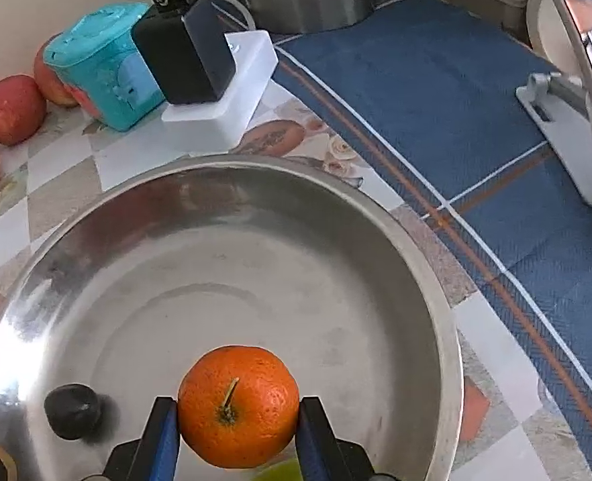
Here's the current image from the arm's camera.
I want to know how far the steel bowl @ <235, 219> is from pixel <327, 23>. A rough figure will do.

About 230 millimetres apart.

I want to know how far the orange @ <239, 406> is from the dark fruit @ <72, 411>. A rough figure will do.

About 113 millimetres apart.

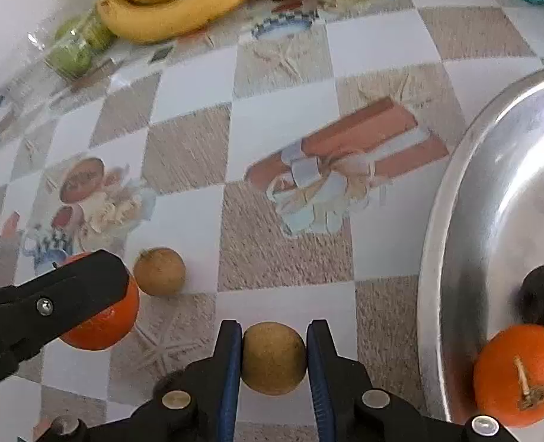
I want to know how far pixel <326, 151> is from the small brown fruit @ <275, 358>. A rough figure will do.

About 113 millimetres apart.

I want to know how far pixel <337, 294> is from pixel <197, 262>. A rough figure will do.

About 75 millimetres apart.

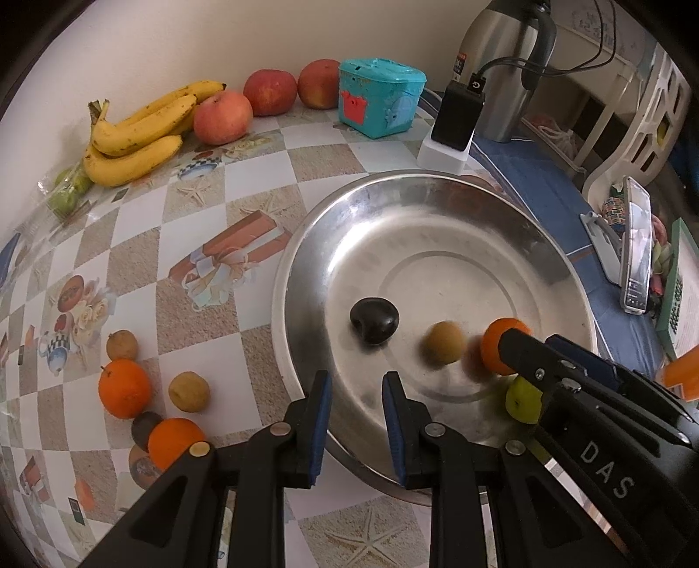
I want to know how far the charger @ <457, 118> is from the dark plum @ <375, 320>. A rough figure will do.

About 206 millimetres apart.

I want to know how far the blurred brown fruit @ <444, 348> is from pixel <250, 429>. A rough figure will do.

About 126 millimetres apart.

